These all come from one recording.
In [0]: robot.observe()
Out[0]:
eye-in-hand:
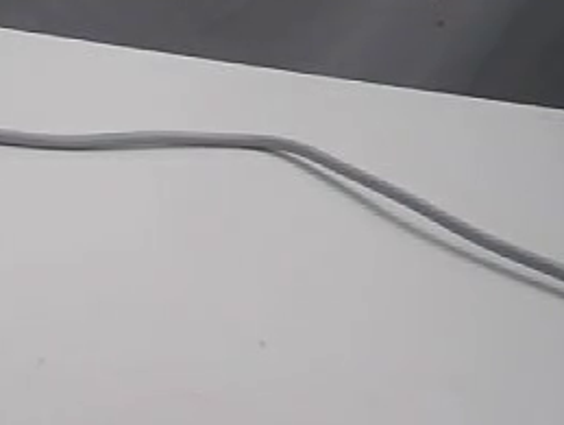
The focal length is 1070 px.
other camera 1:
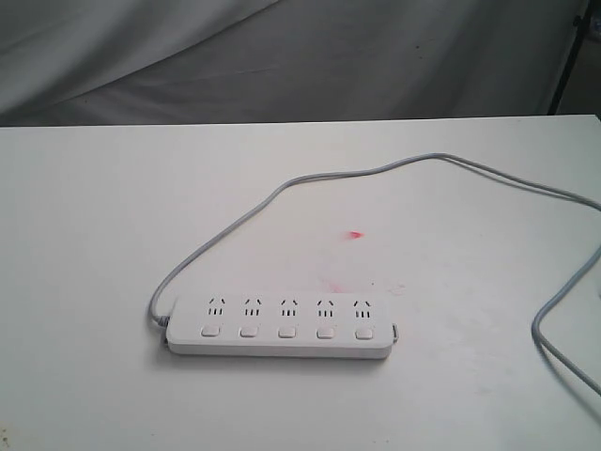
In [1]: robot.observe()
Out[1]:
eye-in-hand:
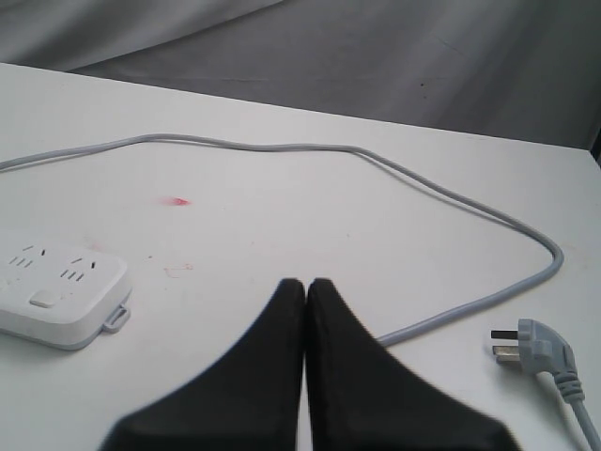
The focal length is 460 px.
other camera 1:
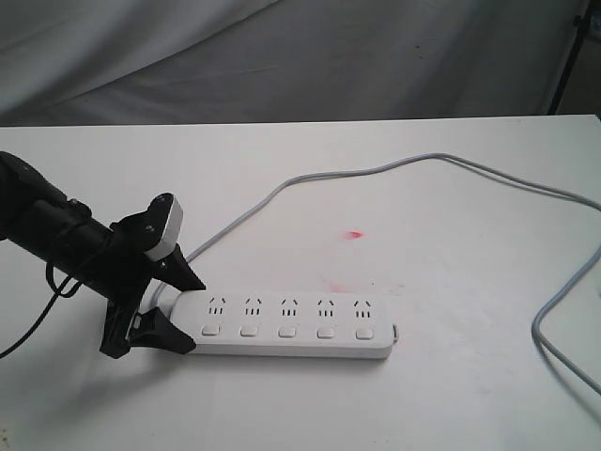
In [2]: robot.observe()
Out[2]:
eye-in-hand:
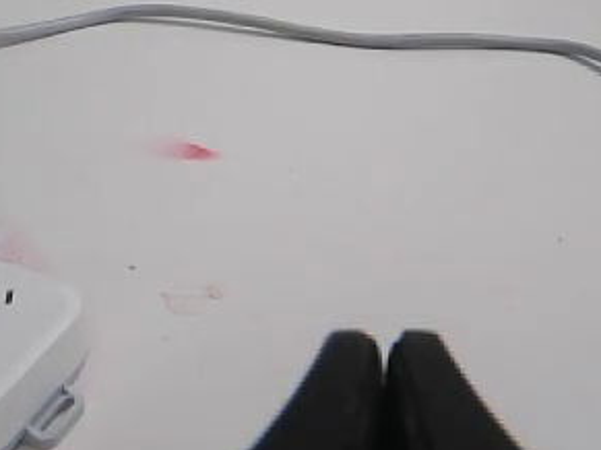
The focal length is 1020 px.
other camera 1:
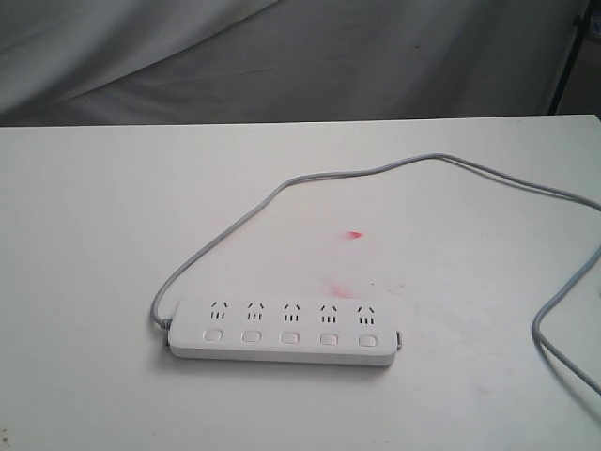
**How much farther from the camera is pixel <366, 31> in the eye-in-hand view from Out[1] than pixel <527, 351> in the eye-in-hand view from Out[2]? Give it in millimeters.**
699mm

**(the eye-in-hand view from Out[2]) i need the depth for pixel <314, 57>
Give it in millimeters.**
573mm

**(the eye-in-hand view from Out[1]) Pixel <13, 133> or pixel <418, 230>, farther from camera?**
pixel <13, 133>

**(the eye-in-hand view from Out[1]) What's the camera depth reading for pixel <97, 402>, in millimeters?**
281mm

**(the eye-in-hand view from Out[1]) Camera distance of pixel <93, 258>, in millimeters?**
349mm

